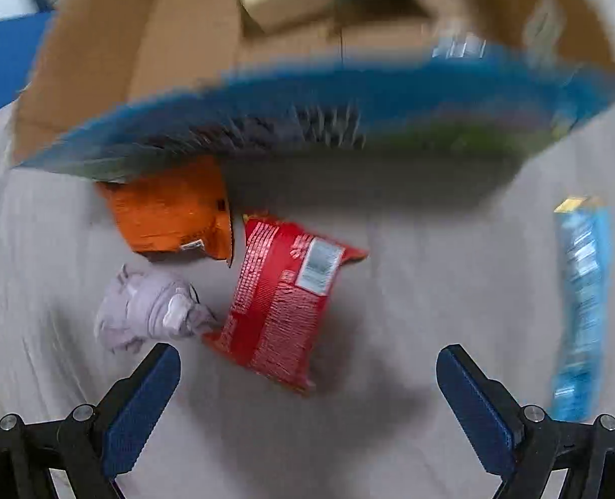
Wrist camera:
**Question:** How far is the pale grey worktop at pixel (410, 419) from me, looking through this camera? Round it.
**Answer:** ~19 centimeters

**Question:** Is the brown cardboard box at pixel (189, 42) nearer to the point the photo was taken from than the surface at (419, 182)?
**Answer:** No

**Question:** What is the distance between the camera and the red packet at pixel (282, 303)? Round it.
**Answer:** ~18 centimeters

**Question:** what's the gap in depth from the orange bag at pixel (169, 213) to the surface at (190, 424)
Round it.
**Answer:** ~5 centimeters

